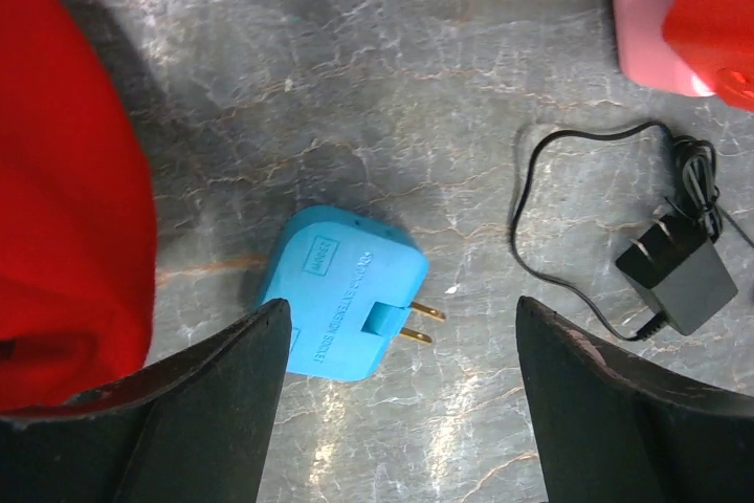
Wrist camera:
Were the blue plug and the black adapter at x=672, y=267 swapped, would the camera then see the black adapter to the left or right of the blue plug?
left
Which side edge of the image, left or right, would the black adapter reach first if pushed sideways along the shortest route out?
right
